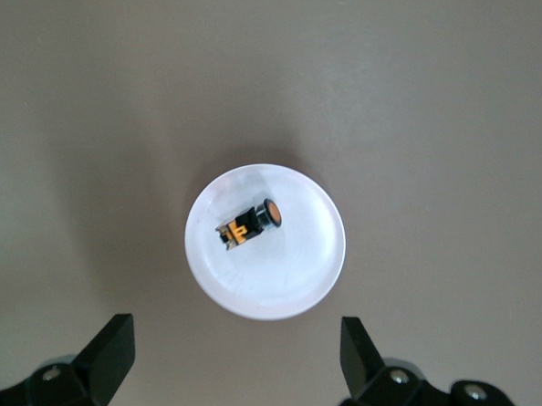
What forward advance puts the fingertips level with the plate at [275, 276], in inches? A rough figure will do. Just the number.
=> 10
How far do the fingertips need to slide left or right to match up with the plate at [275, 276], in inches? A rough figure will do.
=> right: 1
